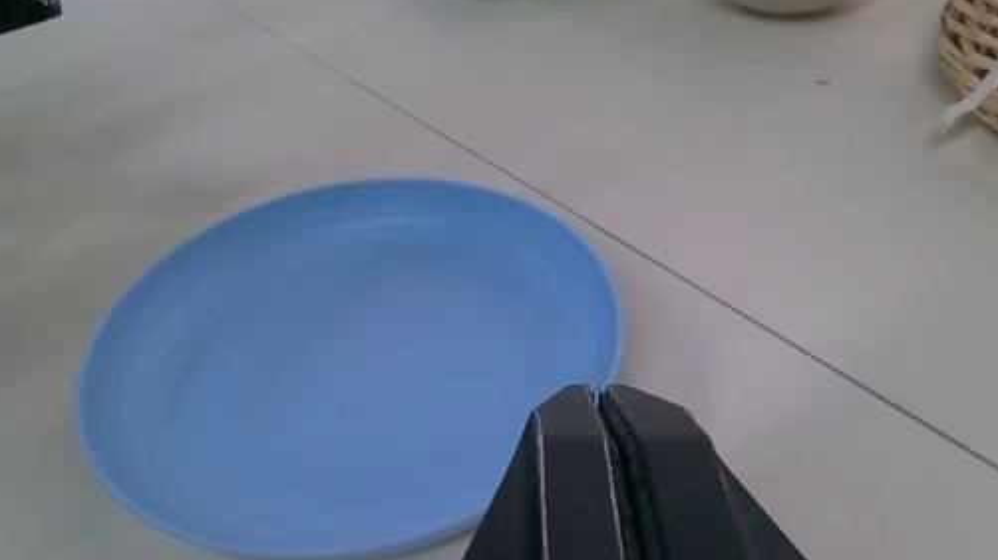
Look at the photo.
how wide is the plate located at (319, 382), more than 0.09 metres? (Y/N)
Y
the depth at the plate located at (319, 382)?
29.2 centimetres.
